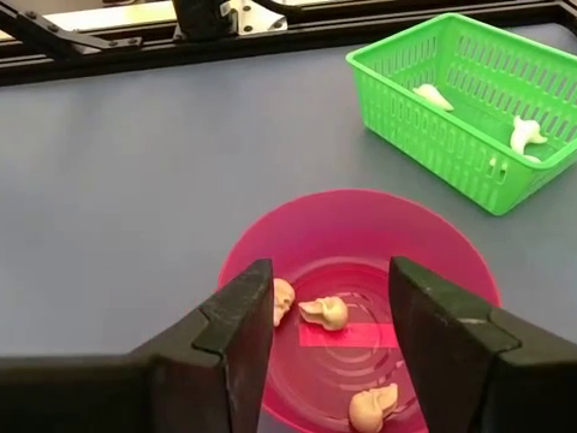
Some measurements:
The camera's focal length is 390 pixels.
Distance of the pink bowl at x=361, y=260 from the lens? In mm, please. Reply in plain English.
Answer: From where the picture was taken, the pink bowl at x=361, y=260 is about 221 millimetres away.
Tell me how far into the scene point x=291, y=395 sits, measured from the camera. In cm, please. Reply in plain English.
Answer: Seen from the camera, point x=291, y=395 lies at a depth of 17.9 centimetres.
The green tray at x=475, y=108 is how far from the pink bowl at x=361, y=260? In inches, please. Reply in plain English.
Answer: Straight-line distance, the pink bowl at x=361, y=260 to the green tray at x=475, y=108: 7.2 inches.
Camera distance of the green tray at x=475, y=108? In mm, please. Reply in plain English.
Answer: Along the camera's viewing axis, the green tray at x=475, y=108 is 313 millimetres out.
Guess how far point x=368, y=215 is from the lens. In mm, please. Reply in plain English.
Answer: From where the picture was taken, point x=368, y=215 is about 208 millimetres away.
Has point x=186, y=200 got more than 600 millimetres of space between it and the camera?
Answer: no
